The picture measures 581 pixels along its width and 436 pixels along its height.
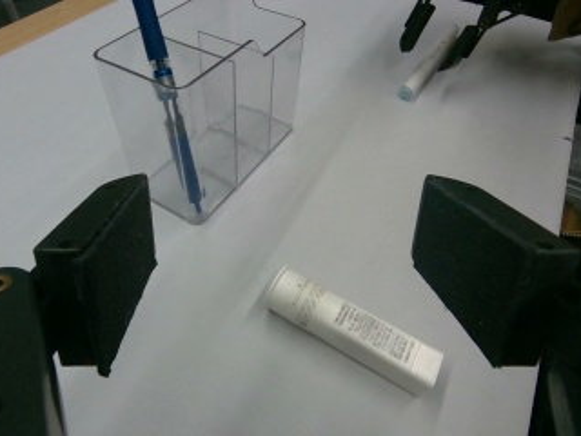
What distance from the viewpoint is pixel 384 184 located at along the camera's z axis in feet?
0.962

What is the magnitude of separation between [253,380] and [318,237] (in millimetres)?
100

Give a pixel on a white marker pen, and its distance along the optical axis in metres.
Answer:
[425, 71], 0.376 metres

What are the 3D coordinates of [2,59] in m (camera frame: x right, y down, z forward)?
(-0.285, -0.158, 0.362)

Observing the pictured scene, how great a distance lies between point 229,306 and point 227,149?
0.094 m

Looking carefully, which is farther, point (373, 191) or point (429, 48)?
point (429, 48)

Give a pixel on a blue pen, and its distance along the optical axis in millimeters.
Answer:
[164, 86], 178 millimeters

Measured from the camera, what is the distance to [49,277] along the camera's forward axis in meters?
0.069

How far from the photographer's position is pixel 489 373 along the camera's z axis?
0.211 m

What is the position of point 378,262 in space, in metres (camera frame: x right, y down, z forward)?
(0.054, 0.027, 0.249)

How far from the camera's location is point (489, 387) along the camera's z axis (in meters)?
0.205

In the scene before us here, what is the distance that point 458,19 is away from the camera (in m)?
0.465

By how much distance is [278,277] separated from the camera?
20.7 centimetres

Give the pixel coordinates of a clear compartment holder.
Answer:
(220, 109)

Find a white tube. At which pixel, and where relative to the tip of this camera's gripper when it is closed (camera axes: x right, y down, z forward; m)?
(353, 329), offset (0.030, 0.048, 0.083)

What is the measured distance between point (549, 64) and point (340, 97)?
232 millimetres

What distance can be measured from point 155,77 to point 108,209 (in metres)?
0.160

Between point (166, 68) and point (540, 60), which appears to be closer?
point (166, 68)

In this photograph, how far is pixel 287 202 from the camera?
0.275 meters

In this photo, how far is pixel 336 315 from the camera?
0.654ft

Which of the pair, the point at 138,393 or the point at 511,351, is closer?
the point at 511,351
